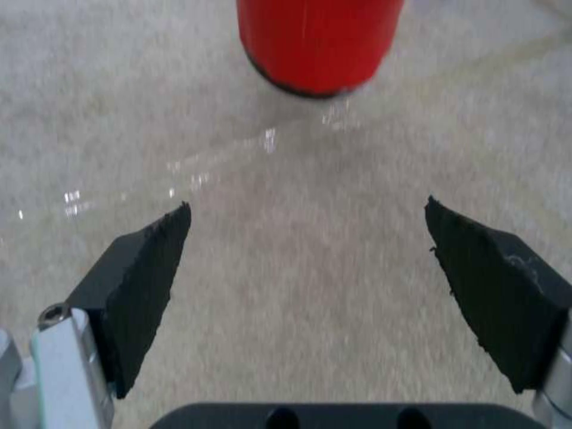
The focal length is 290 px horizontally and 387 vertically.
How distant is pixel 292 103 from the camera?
0.45 meters

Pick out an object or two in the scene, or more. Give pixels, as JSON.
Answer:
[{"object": "red bin", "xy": [319, 42]}]

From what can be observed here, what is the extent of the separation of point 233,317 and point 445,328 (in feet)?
0.69

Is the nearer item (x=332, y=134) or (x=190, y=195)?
(x=190, y=195)

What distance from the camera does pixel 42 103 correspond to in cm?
37.7

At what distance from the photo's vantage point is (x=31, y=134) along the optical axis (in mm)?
349

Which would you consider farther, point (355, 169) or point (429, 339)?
point (355, 169)

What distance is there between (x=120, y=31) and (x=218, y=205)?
0.34 metres

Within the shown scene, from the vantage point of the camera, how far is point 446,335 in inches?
11.31

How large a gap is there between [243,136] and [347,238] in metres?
0.17

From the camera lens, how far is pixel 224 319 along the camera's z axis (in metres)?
0.27

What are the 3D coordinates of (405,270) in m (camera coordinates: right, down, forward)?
(0.130, 0.047, 0.319)

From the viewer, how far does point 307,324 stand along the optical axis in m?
0.28

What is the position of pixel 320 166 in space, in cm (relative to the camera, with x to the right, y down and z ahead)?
(4.4, -4.8, 38.7)

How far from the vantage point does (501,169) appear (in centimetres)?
43.3

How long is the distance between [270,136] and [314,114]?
8.2cm

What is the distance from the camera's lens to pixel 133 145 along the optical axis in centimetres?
36.2

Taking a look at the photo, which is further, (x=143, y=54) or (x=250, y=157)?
(x=143, y=54)
